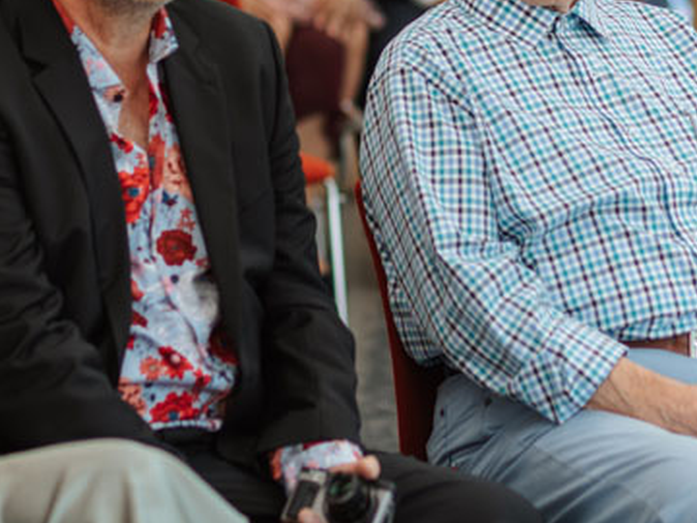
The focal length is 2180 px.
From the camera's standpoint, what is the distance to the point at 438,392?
9.15 feet

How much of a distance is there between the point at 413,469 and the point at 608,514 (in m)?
0.22

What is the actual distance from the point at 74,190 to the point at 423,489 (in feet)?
1.65

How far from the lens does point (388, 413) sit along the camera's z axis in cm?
468

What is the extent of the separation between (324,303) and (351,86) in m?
3.74

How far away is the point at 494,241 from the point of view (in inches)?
105

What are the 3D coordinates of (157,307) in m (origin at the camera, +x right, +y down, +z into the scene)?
(-0.22, 0.05, 2.47)

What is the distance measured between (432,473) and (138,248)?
1.37 feet

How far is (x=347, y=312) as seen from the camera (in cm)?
558

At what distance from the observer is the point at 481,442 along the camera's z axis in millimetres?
2664

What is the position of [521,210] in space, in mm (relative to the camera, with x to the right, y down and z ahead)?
(213, -63, 2675)

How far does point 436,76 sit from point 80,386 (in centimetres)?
69

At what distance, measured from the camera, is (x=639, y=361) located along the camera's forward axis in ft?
8.72

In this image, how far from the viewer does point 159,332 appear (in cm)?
247

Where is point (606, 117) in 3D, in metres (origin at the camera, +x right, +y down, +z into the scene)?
(0.33, -0.18, 2.78)

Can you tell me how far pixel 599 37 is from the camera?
2.87 meters

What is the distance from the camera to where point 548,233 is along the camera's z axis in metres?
2.69

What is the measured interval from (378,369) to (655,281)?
2485 millimetres
